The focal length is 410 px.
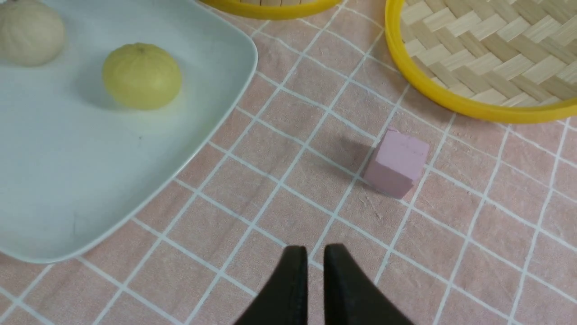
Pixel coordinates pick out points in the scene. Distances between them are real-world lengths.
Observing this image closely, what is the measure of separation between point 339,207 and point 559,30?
0.890 ft

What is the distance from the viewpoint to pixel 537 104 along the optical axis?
1.171 feet

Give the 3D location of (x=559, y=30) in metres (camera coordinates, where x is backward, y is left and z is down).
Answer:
(-0.381, -0.244, -0.129)

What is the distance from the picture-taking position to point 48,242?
0.271m

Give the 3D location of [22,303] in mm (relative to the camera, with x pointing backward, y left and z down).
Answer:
(-262, 176, 85)

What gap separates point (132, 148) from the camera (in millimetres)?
314

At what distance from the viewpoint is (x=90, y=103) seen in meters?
0.326

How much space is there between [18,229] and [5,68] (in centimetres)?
14.1

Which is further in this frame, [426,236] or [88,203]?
[426,236]

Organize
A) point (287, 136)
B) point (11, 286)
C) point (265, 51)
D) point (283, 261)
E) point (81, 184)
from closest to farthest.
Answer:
point (283, 261) < point (11, 286) < point (81, 184) < point (287, 136) < point (265, 51)

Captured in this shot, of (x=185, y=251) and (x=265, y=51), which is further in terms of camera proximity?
(x=265, y=51)

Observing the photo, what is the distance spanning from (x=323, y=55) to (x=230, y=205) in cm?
17.1

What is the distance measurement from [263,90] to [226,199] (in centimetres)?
10.7

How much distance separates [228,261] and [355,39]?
0.243 m

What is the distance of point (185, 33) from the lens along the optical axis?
364 millimetres

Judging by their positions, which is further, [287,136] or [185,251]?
[287,136]

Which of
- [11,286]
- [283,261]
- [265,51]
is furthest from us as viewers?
[265,51]

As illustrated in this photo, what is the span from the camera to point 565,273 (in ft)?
1.037

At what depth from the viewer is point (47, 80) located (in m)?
0.330

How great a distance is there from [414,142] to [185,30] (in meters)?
0.221

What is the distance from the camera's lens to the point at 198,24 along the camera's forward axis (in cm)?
36.3

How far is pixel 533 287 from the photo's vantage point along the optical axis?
0.308 metres

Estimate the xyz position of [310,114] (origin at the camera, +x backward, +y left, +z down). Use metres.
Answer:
(-0.352, -0.011, -0.048)
